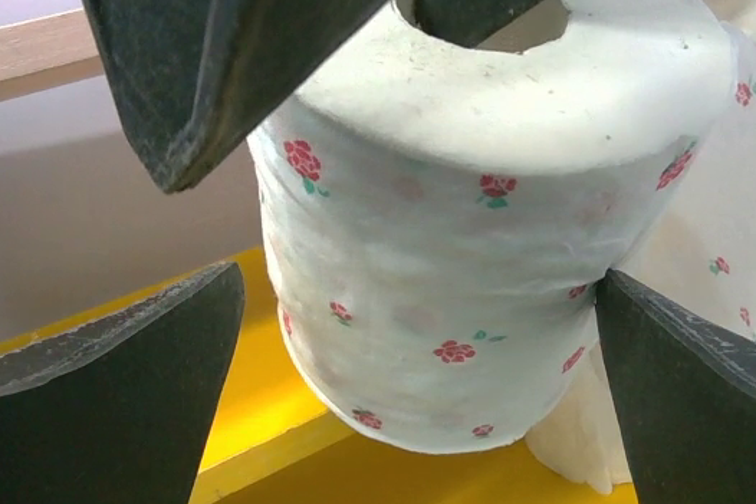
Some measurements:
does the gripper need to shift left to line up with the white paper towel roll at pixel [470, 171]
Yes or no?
no
